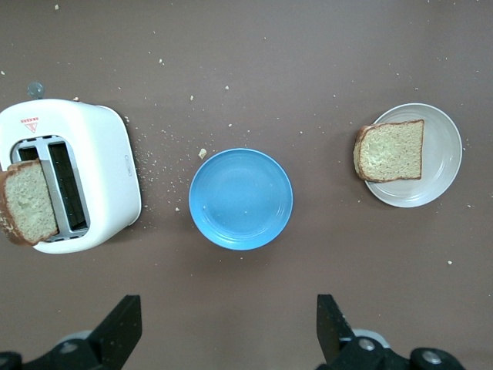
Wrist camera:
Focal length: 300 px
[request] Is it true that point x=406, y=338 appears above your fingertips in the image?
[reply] no
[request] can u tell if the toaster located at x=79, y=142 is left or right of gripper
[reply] left
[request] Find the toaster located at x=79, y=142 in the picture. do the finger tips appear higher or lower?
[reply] lower
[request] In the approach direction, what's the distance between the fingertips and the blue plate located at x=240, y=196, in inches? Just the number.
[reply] 16.8
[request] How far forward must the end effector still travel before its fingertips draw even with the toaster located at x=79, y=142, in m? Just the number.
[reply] 0.257
